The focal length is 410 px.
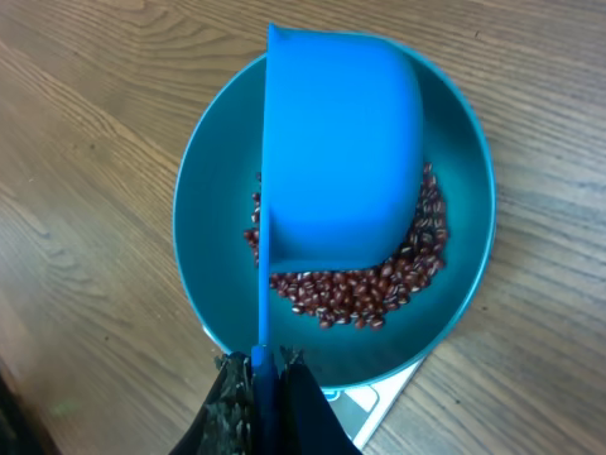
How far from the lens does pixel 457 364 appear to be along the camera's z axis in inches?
9.97

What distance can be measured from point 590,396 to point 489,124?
6.25 inches

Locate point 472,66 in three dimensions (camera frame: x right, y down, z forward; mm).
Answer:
(106, -101, 262)

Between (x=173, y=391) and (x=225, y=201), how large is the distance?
201 mm

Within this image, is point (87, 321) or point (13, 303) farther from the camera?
point (13, 303)

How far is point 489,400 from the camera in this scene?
9.61 inches

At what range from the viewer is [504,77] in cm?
25.3

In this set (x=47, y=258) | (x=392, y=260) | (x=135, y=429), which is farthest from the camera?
(x=47, y=258)

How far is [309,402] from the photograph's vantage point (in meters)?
0.068

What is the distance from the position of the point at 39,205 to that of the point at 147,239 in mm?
201

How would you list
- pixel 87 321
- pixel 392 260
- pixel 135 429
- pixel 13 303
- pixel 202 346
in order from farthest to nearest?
pixel 13 303, pixel 87 321, pixel 135 429, pixel 202 346, pixel 392 260

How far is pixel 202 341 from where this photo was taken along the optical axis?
348 mm

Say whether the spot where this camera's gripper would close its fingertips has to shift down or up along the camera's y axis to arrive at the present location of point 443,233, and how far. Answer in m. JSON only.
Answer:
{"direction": "up", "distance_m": 0.031}

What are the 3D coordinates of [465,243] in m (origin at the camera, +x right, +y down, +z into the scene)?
(0.078, 0.008, 0.203)

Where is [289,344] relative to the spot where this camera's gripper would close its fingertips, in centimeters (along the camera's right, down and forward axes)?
(-0.2, 3.2, 13.7)

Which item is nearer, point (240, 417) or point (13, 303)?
point (240, 417)

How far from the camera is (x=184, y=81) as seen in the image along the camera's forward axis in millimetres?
380

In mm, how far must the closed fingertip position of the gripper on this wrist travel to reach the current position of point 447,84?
129

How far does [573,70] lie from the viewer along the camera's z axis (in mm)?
236

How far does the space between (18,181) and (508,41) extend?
0.564 metres

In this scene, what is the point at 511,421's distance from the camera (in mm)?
238

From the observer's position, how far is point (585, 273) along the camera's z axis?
0.228 meters

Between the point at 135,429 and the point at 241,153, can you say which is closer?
the point at 241,153

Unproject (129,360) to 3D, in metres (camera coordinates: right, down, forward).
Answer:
(-0.170, 0.130, 0.389)

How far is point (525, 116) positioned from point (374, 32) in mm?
119

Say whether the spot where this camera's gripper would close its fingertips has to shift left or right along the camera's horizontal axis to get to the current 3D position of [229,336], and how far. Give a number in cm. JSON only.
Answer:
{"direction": "left", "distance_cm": 3.4}

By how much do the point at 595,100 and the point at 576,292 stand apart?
105 mm
